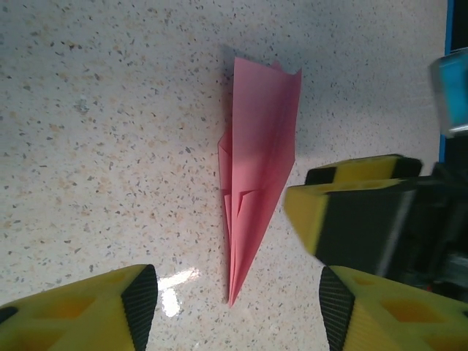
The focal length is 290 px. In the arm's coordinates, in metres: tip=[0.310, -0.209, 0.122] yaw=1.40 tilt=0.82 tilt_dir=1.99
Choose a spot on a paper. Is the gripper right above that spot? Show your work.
Paper: pixel (256, 148)
Spot straight below the gripper: (120, 222)
Offset right in the image ≈ 0.109 m
Offset up in the image ≈ 0.048 m
Image right, in the arm's axes = (cos(yaw), sin(yaw)) = (cos(1.40), sin(1.40)) = (0.170, 0.985)
Image up, in the arm's axes = (-sin(yaw), cos(yaw)) = (-0.985, 0.170)
Move = offset right × image right + offset up × image up = 0.109 × (0.170, 0.985) + 0.048 × (-0.985, 0.170) = (-0.029, 0.116) m
Target = tip + move = (0.310, -0.209) + (-0.029, 0.116) = (0.281, -0.093) m
Distance to move = √((-0.029)² + 0.116²) = 0.120 m
Lined up (within 0.02 m)? 0.120 ≥ 0.02, so no
